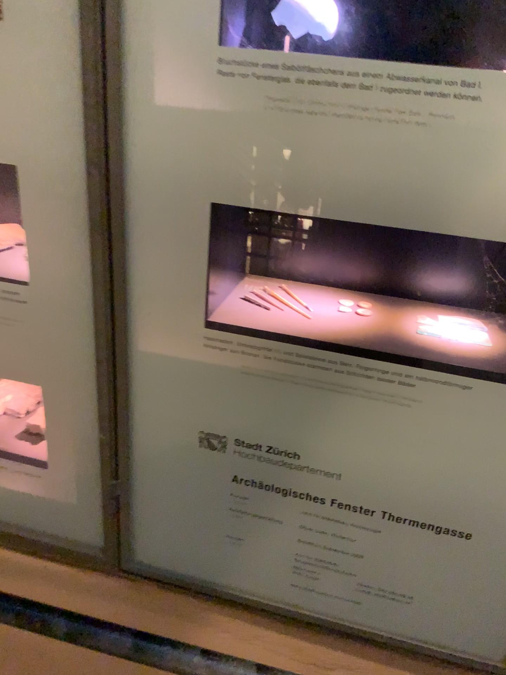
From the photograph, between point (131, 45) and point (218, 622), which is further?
point (218, 622)

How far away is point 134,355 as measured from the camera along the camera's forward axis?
717 mm

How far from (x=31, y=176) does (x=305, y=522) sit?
56 centimetres

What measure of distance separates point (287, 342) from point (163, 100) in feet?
1.00

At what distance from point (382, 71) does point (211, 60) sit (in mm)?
166

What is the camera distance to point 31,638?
1.04 meters

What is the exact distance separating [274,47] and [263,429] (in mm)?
502

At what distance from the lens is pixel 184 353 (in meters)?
0.70

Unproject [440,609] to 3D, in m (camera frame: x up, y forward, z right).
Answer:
(-0.38, 0.76, 0.26)

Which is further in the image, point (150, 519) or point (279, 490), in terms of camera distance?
point (150, 519)

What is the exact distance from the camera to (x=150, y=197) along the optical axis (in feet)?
2.05

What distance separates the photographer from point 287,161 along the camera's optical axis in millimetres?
574

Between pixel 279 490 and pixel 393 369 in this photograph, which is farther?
pixel 279 490

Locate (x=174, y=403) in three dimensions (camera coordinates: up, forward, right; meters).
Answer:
(-0.10, 0.74, -0.10)

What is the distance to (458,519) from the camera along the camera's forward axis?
0.70 meters

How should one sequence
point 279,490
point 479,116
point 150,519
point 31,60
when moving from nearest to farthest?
point 479,116, point 31,60, point 279,490, point 150,519

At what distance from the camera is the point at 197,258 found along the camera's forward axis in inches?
25.2

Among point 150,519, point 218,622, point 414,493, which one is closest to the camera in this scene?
point 414,493

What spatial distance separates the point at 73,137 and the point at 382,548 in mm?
644

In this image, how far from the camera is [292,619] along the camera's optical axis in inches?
33.9

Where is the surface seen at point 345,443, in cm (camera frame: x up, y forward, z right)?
(-14, 70, 12)

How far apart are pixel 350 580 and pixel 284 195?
541mm

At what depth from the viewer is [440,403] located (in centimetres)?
65
